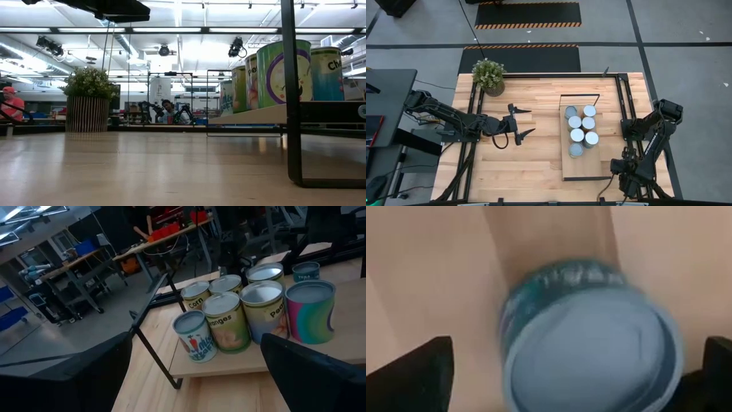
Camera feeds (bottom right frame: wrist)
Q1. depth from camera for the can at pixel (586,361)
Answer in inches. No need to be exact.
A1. 5

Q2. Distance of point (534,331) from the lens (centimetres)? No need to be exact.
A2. 13

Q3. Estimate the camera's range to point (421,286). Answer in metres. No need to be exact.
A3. 0.14

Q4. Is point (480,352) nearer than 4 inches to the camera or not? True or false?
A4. False

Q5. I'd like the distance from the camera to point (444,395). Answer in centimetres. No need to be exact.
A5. 10

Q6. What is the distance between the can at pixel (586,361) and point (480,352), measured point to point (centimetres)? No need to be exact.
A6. 4

